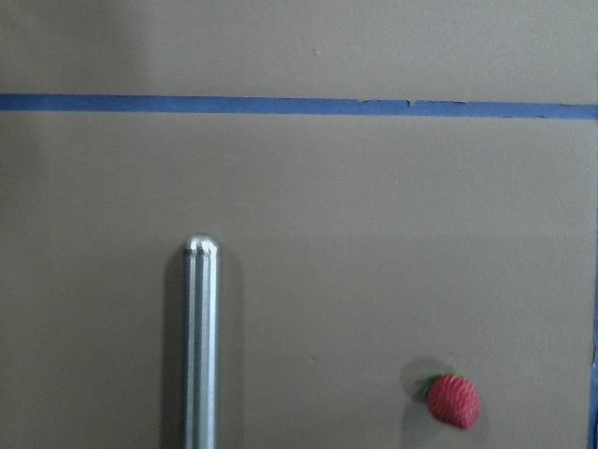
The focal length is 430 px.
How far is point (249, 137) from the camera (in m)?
0.265
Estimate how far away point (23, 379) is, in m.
0.260
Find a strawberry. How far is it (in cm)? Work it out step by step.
Position in the image: (451, 397)
Edge pixels: (444, 422), (460, 376)
Apparent span = √((460 - 444)² + (422 - 376)²) = 49 px
Physical span ≈ 2.9 cm
Depth = focal length × physical span / apparent span = 430 × 2.9 / 49 = 25.4 cm
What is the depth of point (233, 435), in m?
0.272
